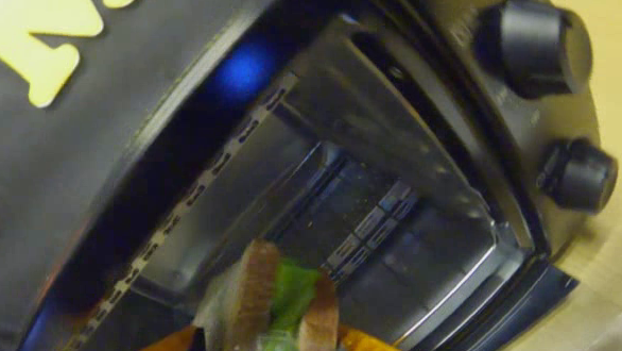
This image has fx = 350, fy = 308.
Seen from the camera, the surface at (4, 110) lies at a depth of 35.1 centimetres.
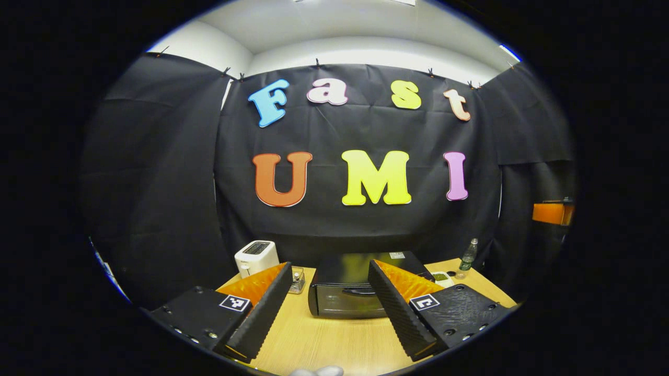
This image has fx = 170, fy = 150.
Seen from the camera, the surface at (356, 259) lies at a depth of 44.4 centimetres.
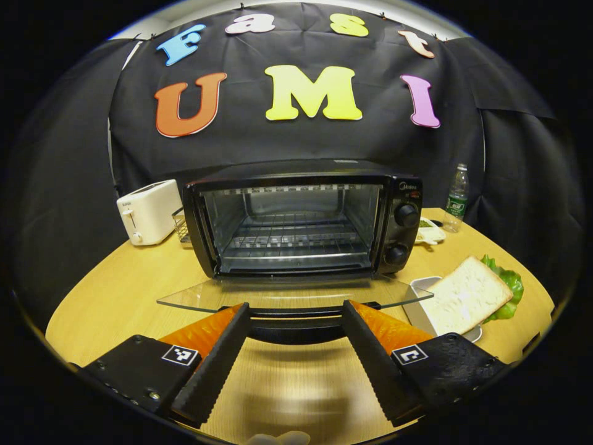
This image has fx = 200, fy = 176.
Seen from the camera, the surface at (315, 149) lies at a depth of 57.3 centimetres.
